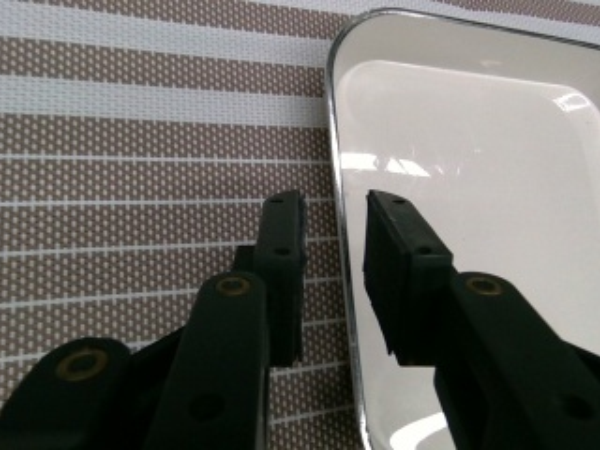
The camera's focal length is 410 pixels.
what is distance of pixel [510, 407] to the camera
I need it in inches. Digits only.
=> 2.0
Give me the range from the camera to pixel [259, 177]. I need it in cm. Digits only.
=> 12.5
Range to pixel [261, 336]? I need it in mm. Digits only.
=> 60
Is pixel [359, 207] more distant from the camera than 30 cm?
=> no
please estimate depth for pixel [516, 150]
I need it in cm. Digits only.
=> 15.8
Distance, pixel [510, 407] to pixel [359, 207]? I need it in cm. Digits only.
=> 8.6
